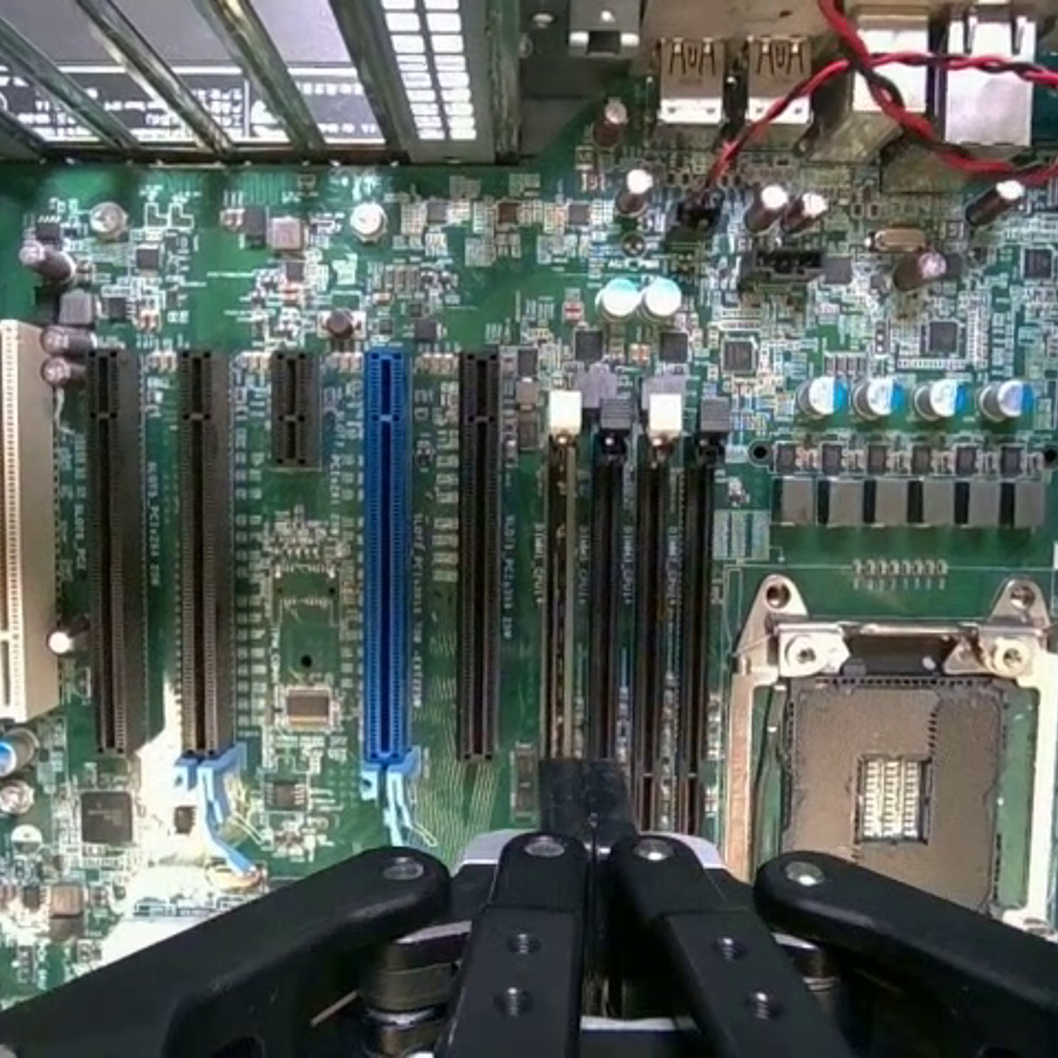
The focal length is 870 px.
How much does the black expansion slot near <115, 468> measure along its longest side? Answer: 9 cm
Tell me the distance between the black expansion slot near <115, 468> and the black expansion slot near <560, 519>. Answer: 10 cm
